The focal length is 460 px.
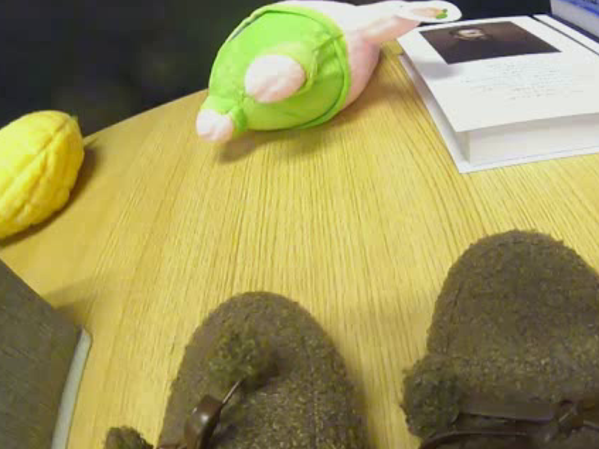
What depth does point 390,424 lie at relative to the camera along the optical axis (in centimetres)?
17.6

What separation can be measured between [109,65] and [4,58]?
0.209 m

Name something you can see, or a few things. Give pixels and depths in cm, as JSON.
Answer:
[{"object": "yellow lemon-shaped toy", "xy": [21, 173], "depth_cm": 40.9}, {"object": "white book", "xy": [535, 88], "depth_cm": 29.3}]

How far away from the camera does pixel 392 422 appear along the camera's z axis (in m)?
0.177

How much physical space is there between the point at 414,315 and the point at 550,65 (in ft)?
0.874

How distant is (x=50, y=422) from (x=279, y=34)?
0.331 meters

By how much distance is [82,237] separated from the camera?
1.346 feet

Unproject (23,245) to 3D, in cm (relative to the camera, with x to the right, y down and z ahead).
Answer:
(-30.7, 1.4, 45.2)

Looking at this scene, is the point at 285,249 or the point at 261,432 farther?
the point at 285,249

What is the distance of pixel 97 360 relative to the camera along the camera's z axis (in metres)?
0.271

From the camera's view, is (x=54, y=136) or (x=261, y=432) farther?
(x=54, y=136)

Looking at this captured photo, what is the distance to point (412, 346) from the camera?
207mm

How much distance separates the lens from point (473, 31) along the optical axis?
419 millimetres

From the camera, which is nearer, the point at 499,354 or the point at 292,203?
the point at 499,354

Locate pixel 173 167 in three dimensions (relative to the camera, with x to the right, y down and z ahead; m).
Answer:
(-0.123, -0.066, 0.442)

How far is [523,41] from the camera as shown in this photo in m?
0.368

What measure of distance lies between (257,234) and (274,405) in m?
0.193

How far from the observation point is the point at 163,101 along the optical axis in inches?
27.40
